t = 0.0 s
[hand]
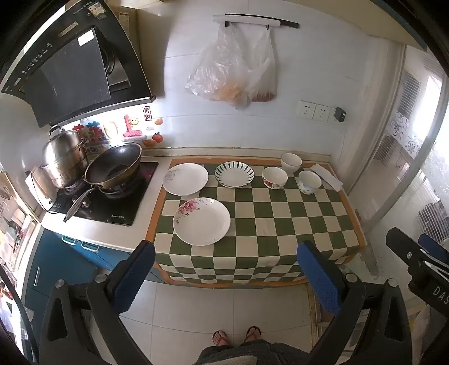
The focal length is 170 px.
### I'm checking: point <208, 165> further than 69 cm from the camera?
Yes

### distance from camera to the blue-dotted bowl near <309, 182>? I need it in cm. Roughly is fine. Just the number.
75

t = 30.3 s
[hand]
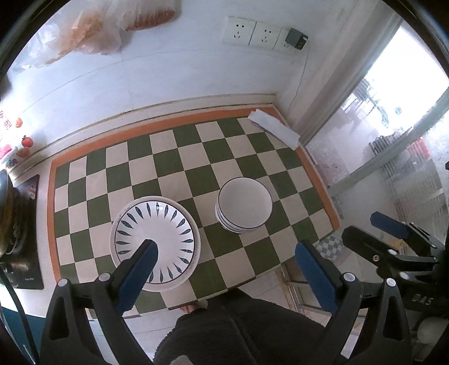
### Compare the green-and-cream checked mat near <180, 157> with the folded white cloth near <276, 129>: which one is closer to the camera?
green-and-cream checked mat

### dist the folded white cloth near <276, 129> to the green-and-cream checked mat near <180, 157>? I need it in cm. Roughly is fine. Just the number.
35

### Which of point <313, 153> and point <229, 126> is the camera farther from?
point <313, 153>

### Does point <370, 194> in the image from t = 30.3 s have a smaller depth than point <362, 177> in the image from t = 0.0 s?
Yes

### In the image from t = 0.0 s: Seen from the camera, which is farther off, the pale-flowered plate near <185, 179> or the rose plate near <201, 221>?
pale-flowered plate

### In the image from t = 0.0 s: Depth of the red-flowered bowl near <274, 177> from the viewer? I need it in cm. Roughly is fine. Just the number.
78

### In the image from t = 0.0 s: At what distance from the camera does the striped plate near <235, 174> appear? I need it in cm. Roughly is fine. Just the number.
82

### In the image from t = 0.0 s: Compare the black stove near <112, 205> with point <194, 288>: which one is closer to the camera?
black stove near <112, 205>

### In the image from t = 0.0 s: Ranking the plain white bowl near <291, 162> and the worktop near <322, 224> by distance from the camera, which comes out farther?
plain white bowl

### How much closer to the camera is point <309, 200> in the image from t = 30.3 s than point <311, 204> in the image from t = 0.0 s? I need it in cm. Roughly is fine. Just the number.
20

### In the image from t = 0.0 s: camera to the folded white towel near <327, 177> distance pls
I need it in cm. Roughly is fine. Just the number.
80

